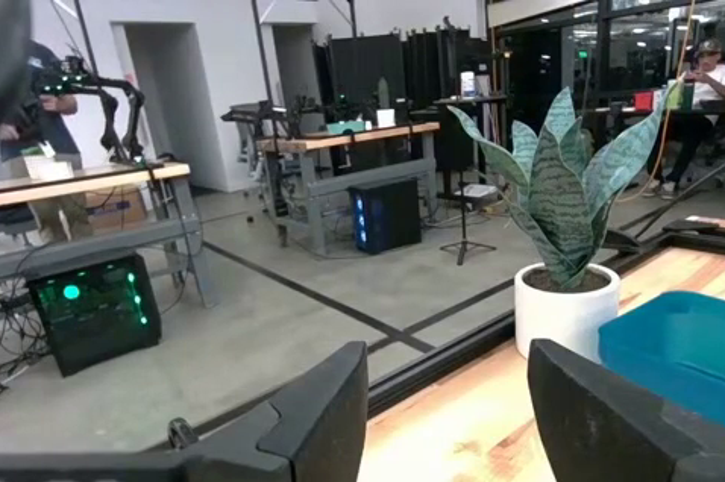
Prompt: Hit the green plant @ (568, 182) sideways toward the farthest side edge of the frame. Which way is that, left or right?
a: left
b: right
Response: a

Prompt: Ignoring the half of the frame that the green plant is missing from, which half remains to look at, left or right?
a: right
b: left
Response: a

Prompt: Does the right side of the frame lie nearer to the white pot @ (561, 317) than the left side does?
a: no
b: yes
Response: b

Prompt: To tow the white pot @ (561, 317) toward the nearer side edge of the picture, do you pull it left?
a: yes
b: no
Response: b

